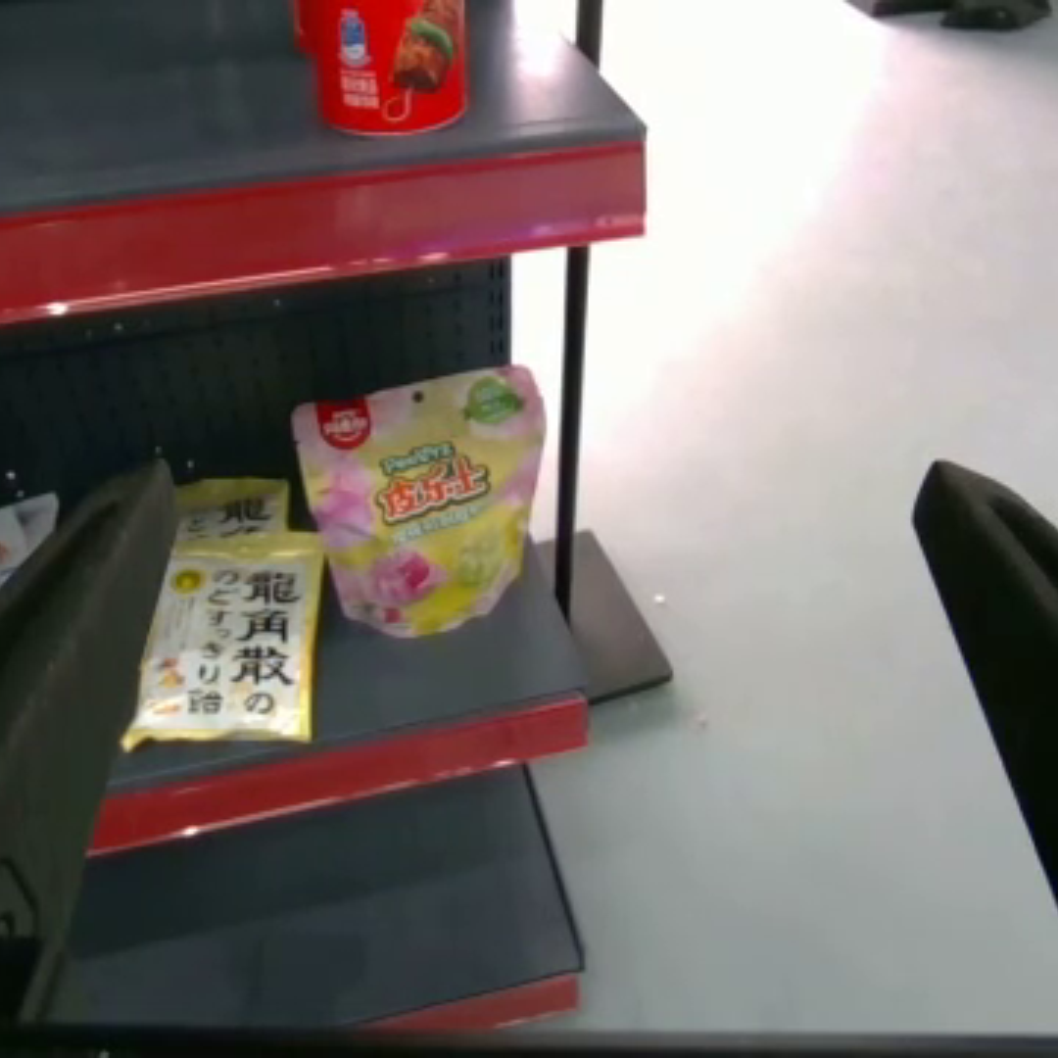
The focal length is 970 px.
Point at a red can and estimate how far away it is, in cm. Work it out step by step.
Location: (389, 42)
Edges: (315, 67), (465, 67)
Apparent size = 465 - 315 = 150 px
Real size ~ 6.2 cm
Distance = focal length * real size / apparent size = 970 * 6.2 / 150 = 40.1 cm
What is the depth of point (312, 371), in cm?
84.1
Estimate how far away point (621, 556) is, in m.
1.575
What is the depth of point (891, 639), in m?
1.467
